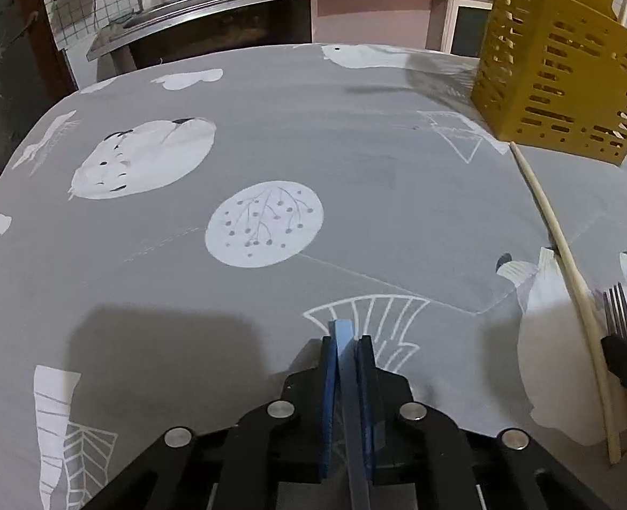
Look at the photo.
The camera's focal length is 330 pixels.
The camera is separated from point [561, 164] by 20 cm.
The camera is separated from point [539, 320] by 13 cm.
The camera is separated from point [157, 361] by 13 cm.
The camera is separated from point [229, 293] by 14 cm.
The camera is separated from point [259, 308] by 14 cm.
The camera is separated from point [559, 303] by 13 cm.
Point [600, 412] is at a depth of 9 cm.
